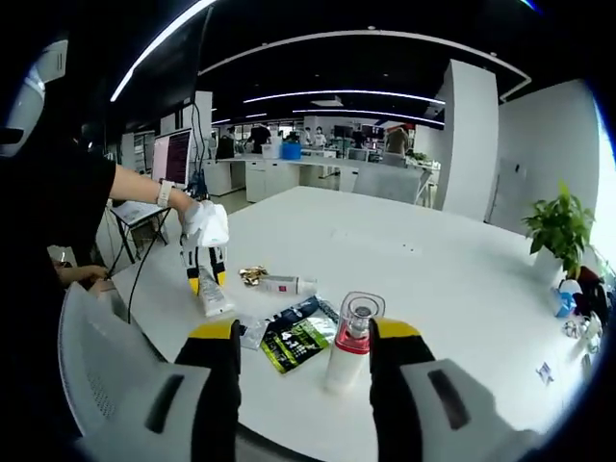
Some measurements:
Query: How far into the scene is the spot at pixel (254,280), counting from the camera (cm)? Number only.
Result: 44.0
Query: How far into the scene is the spot at pixel (296,357), counting from the camera (cm)? Number only.
Result: 26.5
Query: How far into the scene is the spot at pixel (404,236), counting from the camera (cm)? Number only.
Result: 65.8
Query: How far into the scene is the spot at pixel (343,112), counting from the camera (cm)? Number only.
Result: 472.1
Query: How far into the scene is the spot at pixel (419,141), counting from the camera (cm)? Number only.
Result: 410.3
